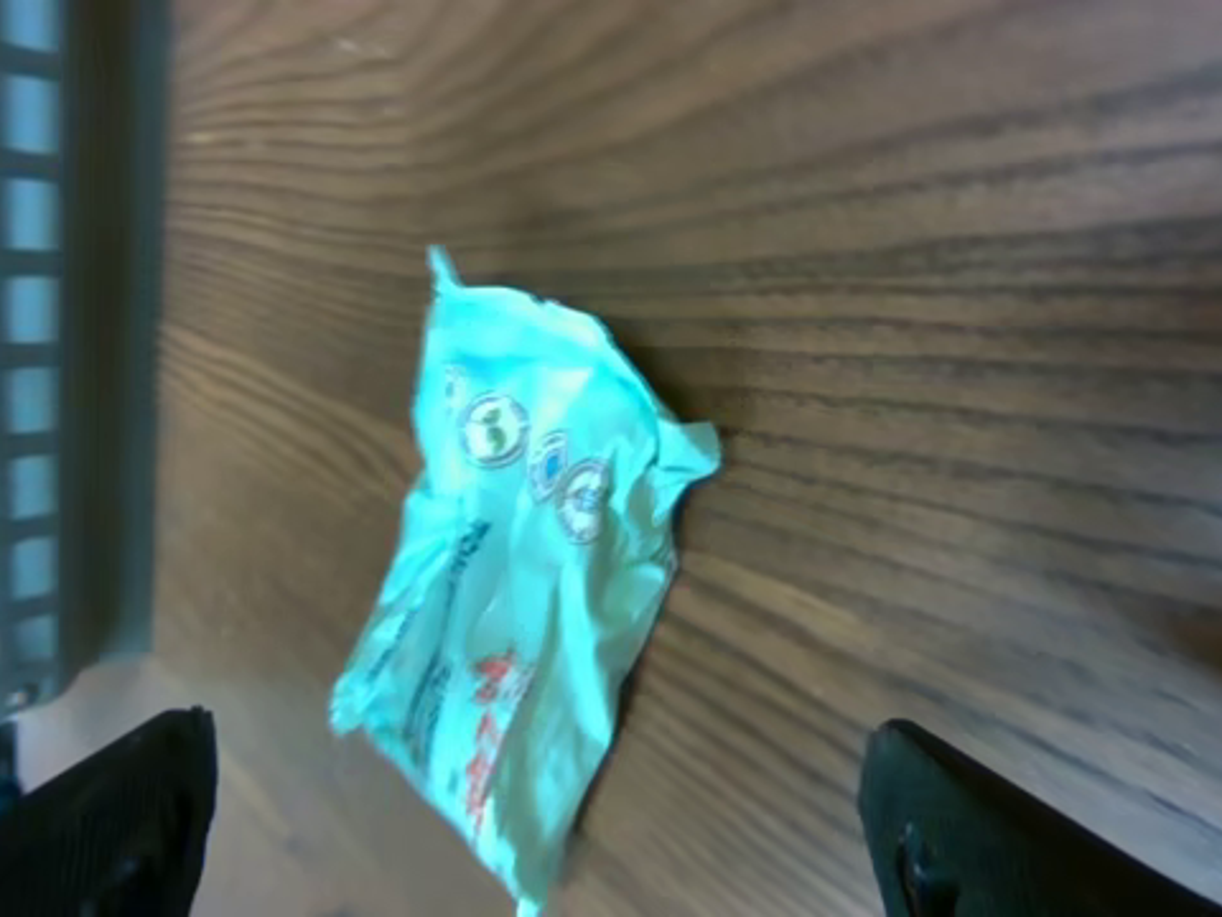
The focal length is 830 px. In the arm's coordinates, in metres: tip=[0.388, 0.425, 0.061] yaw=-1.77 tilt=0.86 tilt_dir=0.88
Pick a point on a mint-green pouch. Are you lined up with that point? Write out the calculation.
Mint-green pouch: pixel (477, 689)
Going straight down, the gripper lands at: (822, 641)
Gap right in the image ≈ -0.056 m
Gap up in the image ≈ -0.014 m
Image right, in the arm's axes = (cos(yaw), sin(yaw)) = (cos(-1.77), sin(-1.77)) = (-0.198, -0.980)
Image up, in the arm's axes = (-sin(yaw), cos(yaw)) = (0.980, -0.198)
Move = gap right × image right + gap up × image up = -0.056 × (-0.198, -0.980) + (-0.014) × (0.980, -0.198) = (-0.003, 0.058) m
New position = tip + move = (0.388, 0.425) + (-0.003, 0.058) = (0.385, 0.483) m
Distance to move = √((-0.003)² + 0.058²) = 0.058 m
Lined up (within 0.02 m)? 0.058 ≥ 0.02, so no
